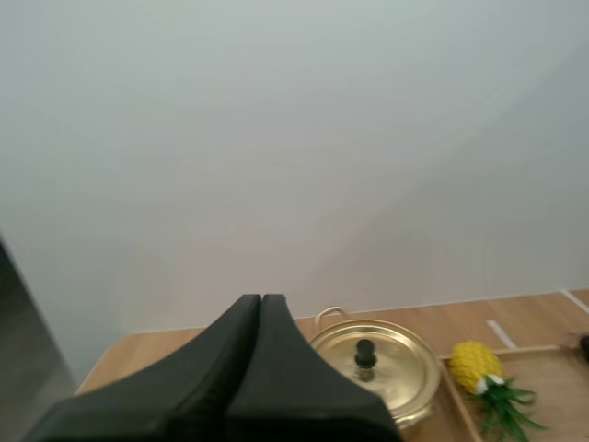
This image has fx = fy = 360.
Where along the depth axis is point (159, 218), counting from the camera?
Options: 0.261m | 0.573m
0.573m
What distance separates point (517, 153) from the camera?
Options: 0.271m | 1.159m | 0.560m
0.560m
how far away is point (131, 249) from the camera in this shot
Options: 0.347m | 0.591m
0.591m
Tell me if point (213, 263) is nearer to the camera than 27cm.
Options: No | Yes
No
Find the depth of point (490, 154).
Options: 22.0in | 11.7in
22.0in
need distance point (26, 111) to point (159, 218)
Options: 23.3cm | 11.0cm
23.3cm
